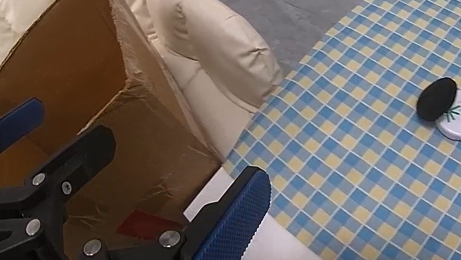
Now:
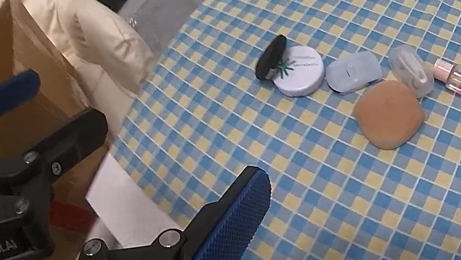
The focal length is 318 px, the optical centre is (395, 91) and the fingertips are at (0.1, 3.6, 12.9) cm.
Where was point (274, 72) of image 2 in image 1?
[444, 115]
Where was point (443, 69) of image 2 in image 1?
out of view
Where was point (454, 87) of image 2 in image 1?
out of view
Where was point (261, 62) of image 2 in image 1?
[424, 102]
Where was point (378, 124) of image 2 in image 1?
out of view
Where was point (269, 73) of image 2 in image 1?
[441, 116]
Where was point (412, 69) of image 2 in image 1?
out of view
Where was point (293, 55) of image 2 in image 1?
[458, 100]
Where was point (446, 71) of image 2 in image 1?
out of view
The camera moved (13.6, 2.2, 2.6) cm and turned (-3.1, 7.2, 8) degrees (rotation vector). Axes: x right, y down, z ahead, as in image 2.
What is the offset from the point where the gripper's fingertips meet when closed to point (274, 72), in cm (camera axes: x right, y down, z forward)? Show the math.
Same point in image 1: (444, 115)
Lens distortion: small
Without the rotation = (444, 115) rotated by (3.1, -7.2, -8) degrees = (405, 93)
Parallax in x = 405 - 274 = 131 px
Pixels from centre = 405 - 395 = 10 px
Depth = (focal length · move right - pixels from centre · move ahead) / parallax = (318 · 13.6 - 10 · 2.6) / 131 = (4324.8 - 26) / 131 = 4298.8 / 131 = 32.8 cm
Right of the camera ≈ -13.1 cm
Down from the camera ≈ -2.1 cm
From the fingertips = (right, down, depth) - fingertips = (-13.1, -2.1, 32.8) - (0.1, 3.6, 12.9) = (-13.2, -5.7, 19.9) cm
Would the fingertips close on that exact spot? no
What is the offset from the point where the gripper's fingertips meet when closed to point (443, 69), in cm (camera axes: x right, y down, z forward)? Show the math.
Same point in image 1: out of view, so can't triangulate
Depth by eye ≈ 33.4 cm
Right of the camera = (x - centre x) · depth / focal length = (443 - 395) · 33.4 / 318 = 5.0 cm
Down from the camera = (y - centre y) · depth / focal length = (69 - 91) · 33.4 / 318 = -2.3 cm
From the fingertips = (right, down, depth) - fingertips = (5.0, -2.3, 33.4) - (0.1, 3.6, 12.9) = (4.9, -5.9, 20.5) cm
Would the fingertips close on that exact spot? no
